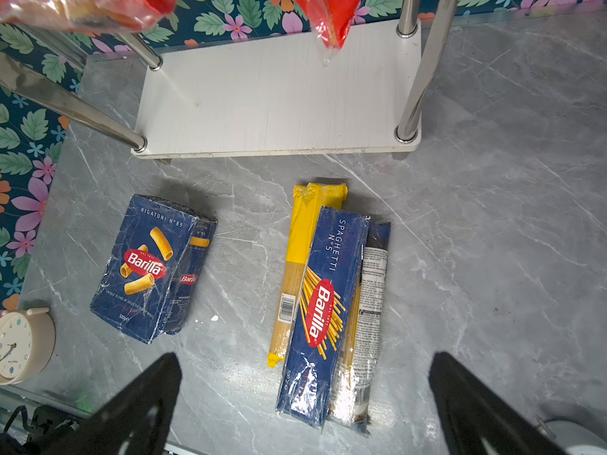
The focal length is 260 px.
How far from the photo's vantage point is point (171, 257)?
0.418m

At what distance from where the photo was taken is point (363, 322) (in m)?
0.357

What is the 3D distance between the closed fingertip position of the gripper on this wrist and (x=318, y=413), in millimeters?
291

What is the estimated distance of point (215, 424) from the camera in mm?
418

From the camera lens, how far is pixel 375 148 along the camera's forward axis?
1.195 feet

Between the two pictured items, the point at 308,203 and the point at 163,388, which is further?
the point at 308,203

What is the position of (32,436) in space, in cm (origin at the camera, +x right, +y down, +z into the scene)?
(-49.5, 35.6, 47.8)

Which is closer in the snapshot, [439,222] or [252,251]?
[439,222]

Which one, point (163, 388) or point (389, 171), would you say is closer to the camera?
point (163, 388)

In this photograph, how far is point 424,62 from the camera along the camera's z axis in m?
0.229

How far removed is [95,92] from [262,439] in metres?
0.793

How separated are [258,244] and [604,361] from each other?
48.7cm

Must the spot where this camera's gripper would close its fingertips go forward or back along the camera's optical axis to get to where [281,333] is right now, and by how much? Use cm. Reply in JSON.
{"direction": "forward", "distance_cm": 28.7}

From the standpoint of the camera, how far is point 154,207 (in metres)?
0.434

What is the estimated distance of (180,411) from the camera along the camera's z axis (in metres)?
0.435

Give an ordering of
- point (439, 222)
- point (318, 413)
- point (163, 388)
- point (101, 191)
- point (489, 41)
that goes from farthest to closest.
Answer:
point (101, 191)
point (489, 41)
point (439, 222)
point (318, 413)
point (163, 388)

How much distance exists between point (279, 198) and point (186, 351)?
29.8cm

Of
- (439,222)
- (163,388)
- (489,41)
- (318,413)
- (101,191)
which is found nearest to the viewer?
(163,388)

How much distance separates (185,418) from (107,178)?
48.5 centimetres

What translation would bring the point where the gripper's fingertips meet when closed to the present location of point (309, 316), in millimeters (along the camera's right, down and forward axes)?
(10, 63, 248)

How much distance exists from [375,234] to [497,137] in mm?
237

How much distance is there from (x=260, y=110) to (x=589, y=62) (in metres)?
0.506

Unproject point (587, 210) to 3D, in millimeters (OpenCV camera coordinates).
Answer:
(387, -22, 346)

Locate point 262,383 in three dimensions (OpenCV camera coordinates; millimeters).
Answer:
(-65, 231, 410)

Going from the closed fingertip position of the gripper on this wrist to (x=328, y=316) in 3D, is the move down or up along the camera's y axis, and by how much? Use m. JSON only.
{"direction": "down", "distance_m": 0.062}

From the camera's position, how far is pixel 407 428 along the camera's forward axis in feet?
1.173

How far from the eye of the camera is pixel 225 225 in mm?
471
